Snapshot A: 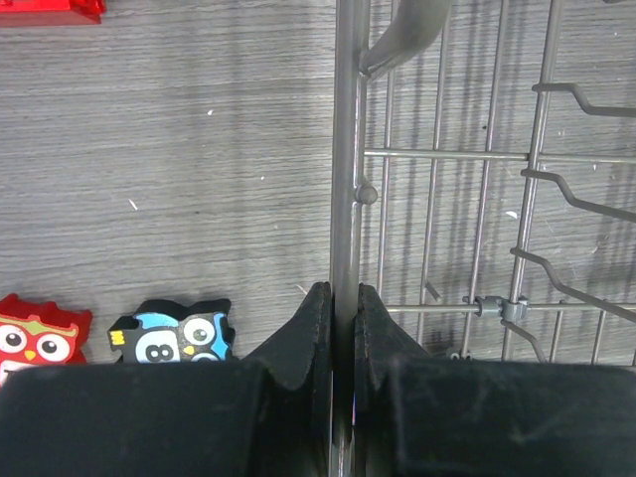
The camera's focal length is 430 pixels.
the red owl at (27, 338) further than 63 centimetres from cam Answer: No.
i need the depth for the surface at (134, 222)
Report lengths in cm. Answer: ~25.8 centimetres.
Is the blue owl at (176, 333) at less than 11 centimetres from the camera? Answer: No.
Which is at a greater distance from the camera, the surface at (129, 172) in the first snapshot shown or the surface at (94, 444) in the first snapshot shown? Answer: The surface at (129, 172) in the first snapshot shown.
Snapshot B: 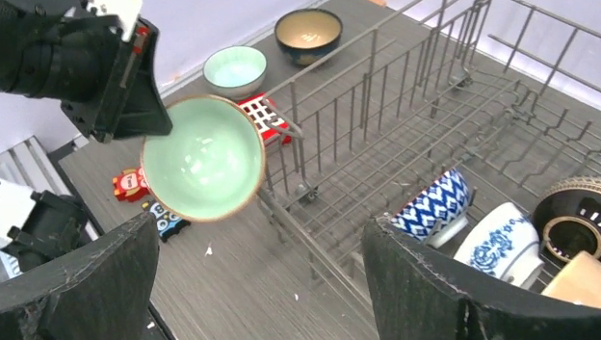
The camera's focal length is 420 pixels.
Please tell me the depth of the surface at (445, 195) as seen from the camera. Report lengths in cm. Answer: ~46.0 centimetres.
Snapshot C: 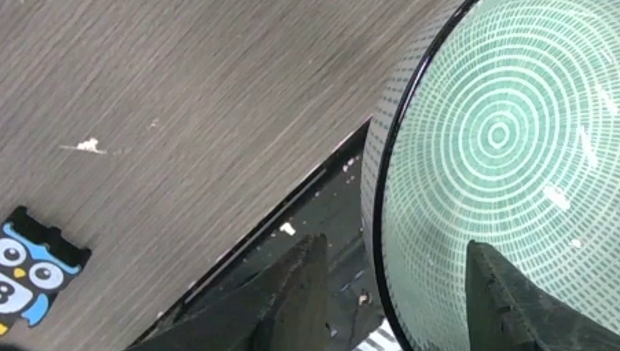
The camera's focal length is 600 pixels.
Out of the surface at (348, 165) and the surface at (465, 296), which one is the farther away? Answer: The surface at (348, 165).
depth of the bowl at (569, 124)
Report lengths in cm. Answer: ~15.8 centimetres.
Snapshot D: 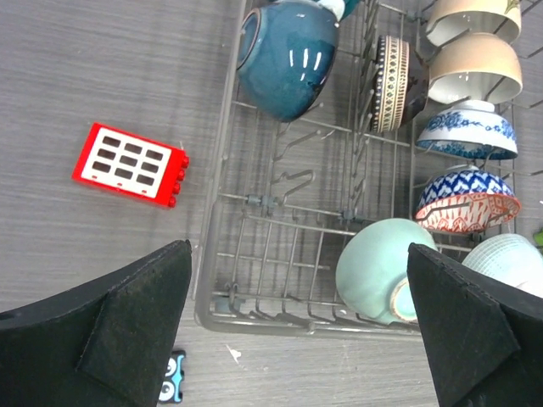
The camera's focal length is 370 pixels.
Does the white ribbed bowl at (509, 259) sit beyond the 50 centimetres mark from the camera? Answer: No.
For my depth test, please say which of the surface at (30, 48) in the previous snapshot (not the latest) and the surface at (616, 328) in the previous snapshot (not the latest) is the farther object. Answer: The surface at (30, 48) in the previous snapshot (not the latest).
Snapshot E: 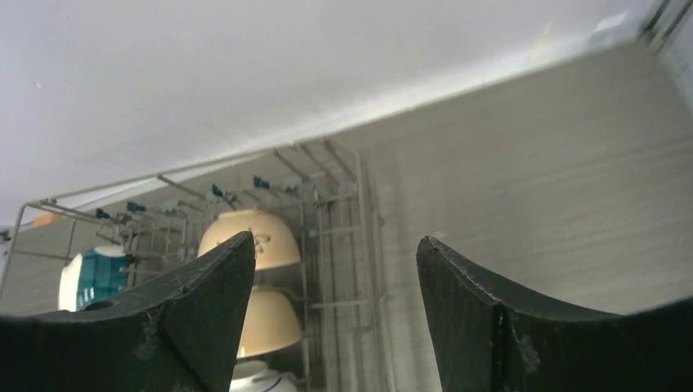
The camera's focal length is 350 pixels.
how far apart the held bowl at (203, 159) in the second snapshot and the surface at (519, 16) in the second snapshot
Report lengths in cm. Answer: ~60.1 centimetres.
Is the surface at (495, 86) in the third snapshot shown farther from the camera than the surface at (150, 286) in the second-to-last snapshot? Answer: Yes.
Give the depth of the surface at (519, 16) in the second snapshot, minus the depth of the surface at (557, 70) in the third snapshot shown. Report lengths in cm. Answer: 56.9 centimetres.
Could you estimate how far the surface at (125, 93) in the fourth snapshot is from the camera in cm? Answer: ~43.8 centimetres.
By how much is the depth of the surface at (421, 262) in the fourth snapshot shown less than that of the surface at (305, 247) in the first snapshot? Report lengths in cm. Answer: 14.2 centimetres.
